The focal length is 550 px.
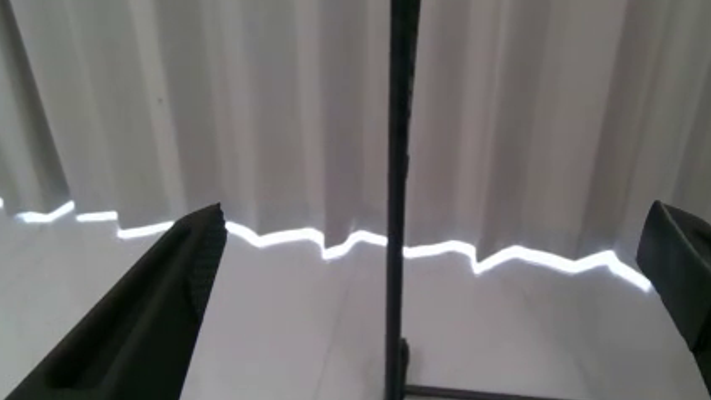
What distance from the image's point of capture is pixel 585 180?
1.327m

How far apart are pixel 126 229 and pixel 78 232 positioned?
11.8 centimetres

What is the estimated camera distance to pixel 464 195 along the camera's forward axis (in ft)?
4.558

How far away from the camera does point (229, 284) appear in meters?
1.283

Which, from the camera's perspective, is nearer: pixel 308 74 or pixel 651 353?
pixel 651 353

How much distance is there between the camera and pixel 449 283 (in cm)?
130.2

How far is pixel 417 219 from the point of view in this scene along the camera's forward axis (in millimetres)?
1425

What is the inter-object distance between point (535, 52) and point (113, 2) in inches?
37.82

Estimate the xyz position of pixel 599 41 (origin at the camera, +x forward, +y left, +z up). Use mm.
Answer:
(1192, -537, 349)

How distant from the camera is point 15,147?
1476 mm

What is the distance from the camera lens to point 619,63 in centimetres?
121.3

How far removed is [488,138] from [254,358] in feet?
2.405

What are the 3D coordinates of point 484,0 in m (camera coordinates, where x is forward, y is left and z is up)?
(1.193, -0.281, 0.429)

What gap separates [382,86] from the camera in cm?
130.8

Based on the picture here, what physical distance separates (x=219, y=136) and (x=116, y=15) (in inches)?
13.78

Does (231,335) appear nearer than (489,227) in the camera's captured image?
Yes

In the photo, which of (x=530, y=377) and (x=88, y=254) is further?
(x=88, y=254)

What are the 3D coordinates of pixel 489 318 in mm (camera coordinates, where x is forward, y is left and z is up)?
(1193, -300, -266)

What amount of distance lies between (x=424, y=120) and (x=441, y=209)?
0.242 metres

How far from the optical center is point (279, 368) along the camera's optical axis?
3.478 ft

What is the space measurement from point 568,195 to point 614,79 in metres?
0.296
